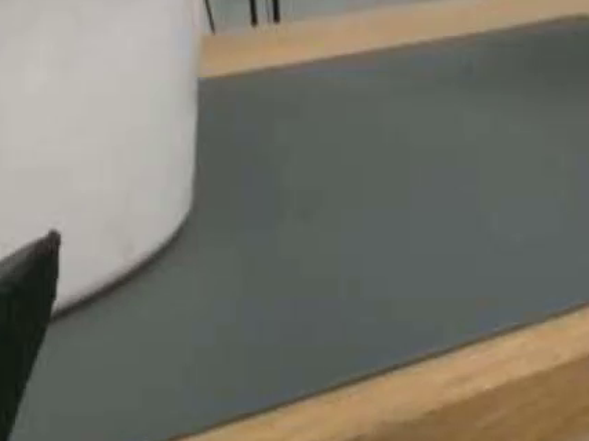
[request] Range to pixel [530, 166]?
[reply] 13.0 inches
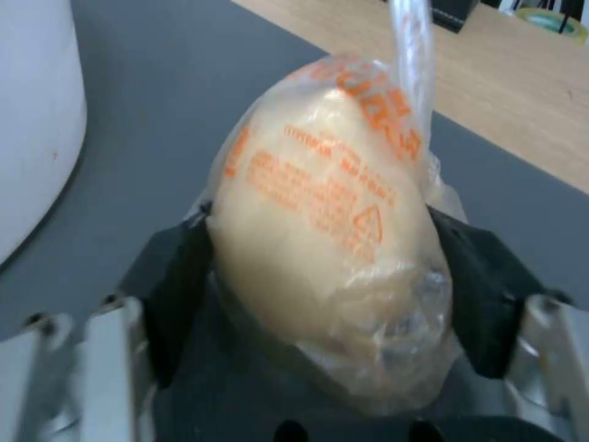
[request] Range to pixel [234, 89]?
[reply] 7.1 inches
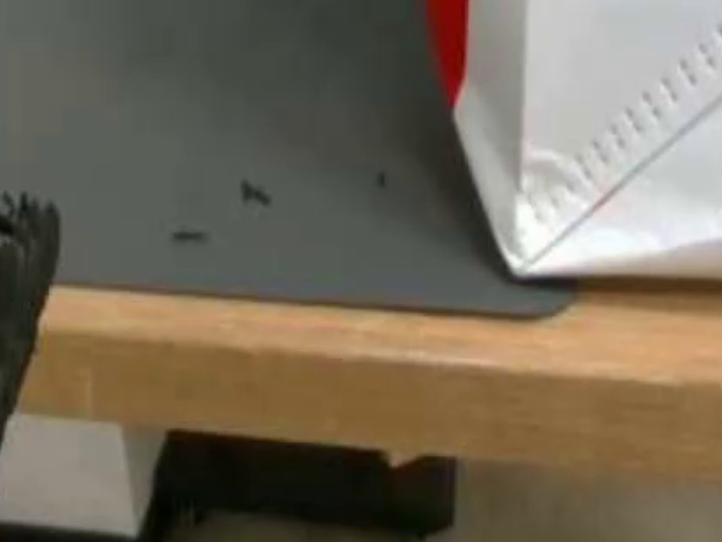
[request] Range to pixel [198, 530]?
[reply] 52.8 inches
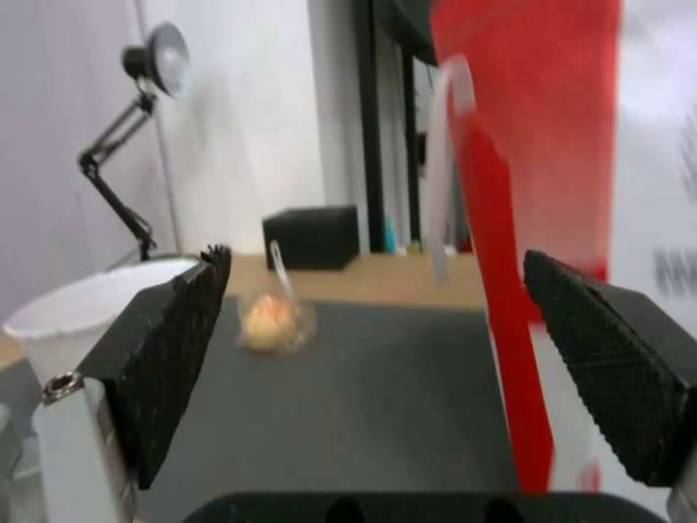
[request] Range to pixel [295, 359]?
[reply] 20.1 inches
